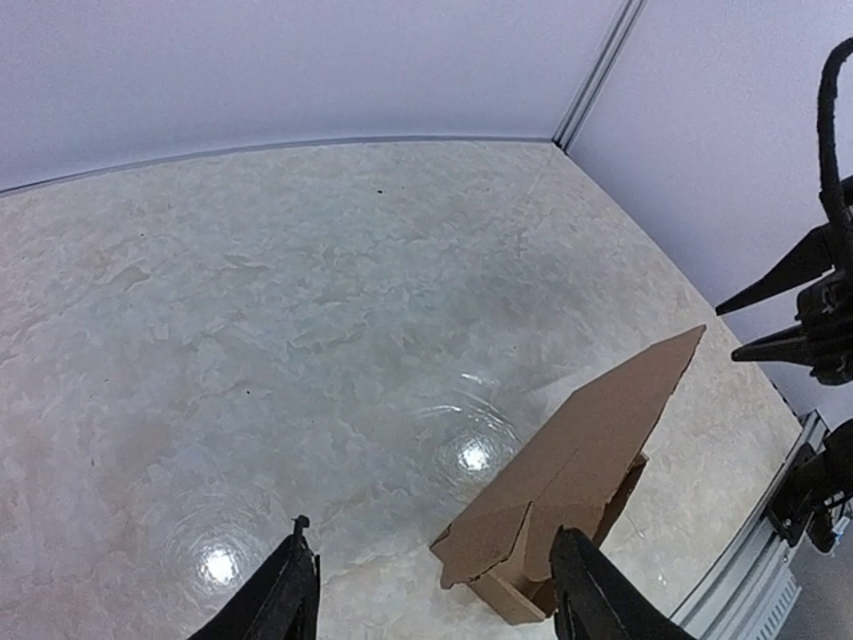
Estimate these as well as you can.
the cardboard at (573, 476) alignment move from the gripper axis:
72 mm right / 79 mm down
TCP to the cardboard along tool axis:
100 mm
